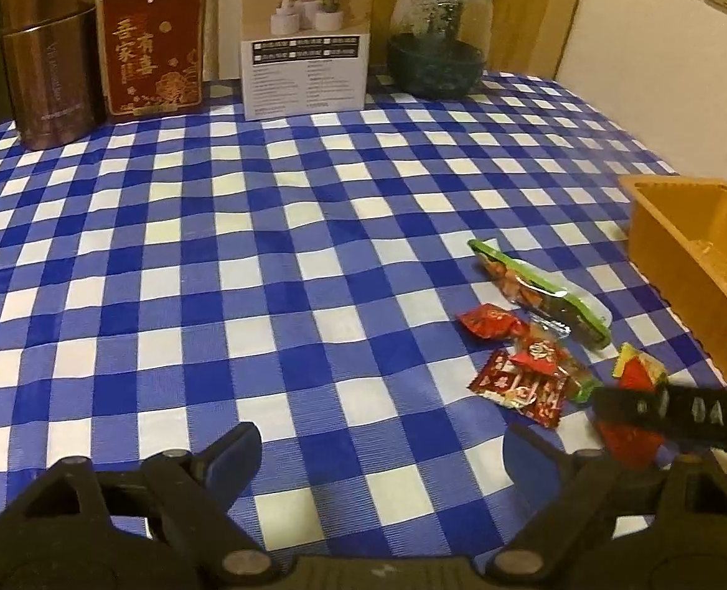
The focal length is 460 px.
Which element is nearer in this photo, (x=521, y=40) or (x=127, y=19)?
(x=127, y=19)

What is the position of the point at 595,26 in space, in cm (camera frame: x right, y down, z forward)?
(35.9, -43.0, 57.4)

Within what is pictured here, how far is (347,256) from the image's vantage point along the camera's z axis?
12.66 inches

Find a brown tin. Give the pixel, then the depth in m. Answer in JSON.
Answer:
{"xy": [53, 79], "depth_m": 0.353}

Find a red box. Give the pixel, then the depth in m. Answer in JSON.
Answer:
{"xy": [156, 48], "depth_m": 0.392}

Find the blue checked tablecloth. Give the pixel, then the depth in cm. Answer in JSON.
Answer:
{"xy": [209, 247], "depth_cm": 31.6}

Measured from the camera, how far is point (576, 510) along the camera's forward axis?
69 mm

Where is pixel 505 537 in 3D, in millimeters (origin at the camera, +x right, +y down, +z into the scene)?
(68, 116, 194)

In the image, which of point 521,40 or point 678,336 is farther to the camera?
point 521,40

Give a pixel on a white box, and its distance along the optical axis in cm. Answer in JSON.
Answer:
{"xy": [308, 29], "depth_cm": 40.3}

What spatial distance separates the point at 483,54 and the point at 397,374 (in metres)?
0.443

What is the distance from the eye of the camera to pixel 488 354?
270 millimetres

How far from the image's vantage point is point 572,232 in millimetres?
372

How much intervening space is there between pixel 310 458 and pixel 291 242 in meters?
0.164

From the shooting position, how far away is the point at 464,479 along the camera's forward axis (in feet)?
0.706

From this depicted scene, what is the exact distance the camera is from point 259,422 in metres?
0.227

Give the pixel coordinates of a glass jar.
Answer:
(439, 35)

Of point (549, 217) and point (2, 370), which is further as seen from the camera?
point (549, 217)

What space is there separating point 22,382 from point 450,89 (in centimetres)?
52.6

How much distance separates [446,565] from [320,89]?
479mm

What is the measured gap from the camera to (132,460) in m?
0.200

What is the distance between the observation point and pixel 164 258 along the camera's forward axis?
30.1 centimetres
